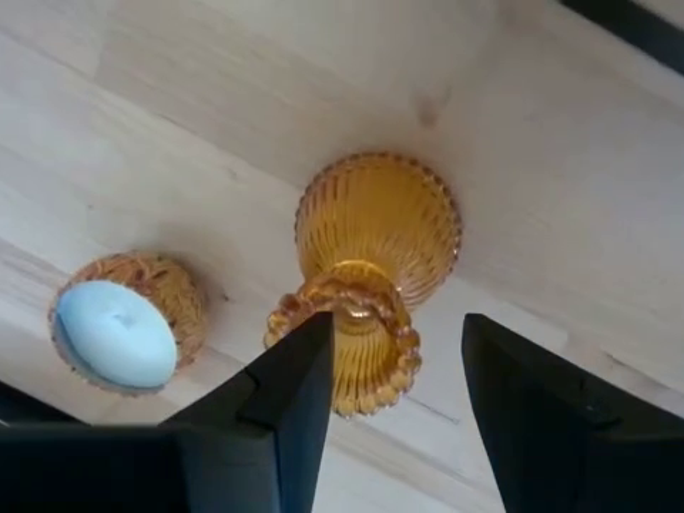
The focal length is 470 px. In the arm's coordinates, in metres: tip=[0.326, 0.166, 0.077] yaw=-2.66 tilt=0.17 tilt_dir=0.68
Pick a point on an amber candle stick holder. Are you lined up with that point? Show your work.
Amber candle stick holder: pixel (376, 215)
Spot straight below the gripper: (410, 304)
Offset right in the picture ~ -0.015 m
Offset up in the picture ~ 0.011 m
Picture right, in the arm's axes = (cos(yaw), sin(yaw)) = (cos(-2.66), sin(-2.66)) = (-0.886, -0.463)
Picture up, in the arm's axes = (-sin(yaw), cos(yaw)) = (0.463, -0.886)
Move = offset right * picture right + offset up * picture up = -0.015 * (-0.886, -0.463) + 0.011 * (0.463, -0.886) = (0.018, -0.003) m
Target = tip + move = (0.326, 0.166) + (0.018, -0.003) = (0.344, 0.163) m
Distance to move = sqrt(0.018**2 + (-0.003)**2) = 0.018 m
Lined up (within 0.02 m)? 0.018 < 0.02, so yes
